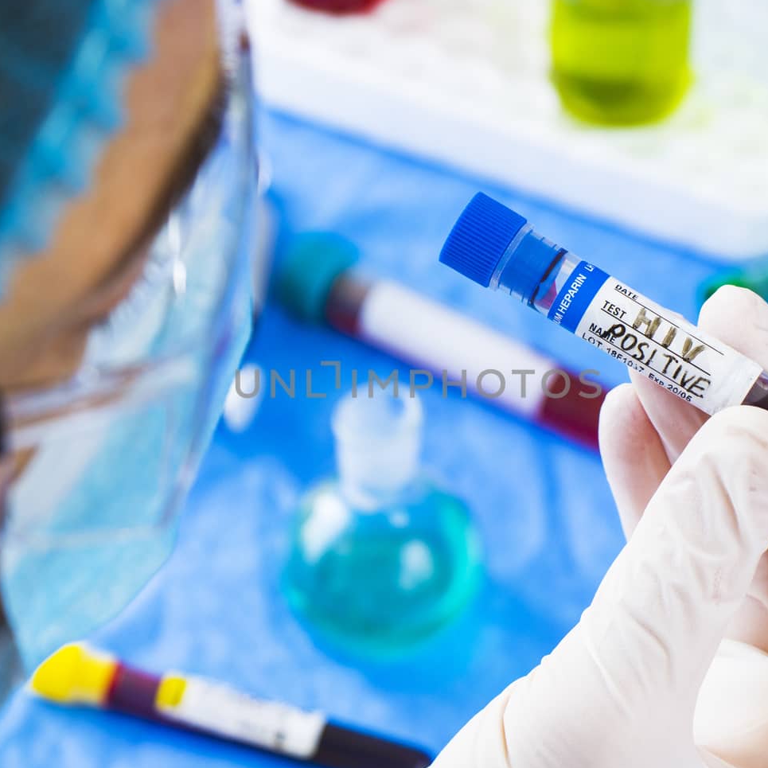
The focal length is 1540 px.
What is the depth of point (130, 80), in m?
0.207
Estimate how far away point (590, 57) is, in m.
0.405
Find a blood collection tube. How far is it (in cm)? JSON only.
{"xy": [650, 339], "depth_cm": 26.0}
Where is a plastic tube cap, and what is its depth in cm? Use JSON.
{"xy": [481, 238], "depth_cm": 26.4}
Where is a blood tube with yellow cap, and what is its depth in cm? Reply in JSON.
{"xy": [226, 715], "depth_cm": 32.5}
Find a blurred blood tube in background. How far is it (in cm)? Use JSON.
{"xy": [434, 337], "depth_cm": 38.5}
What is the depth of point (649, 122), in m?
0.422
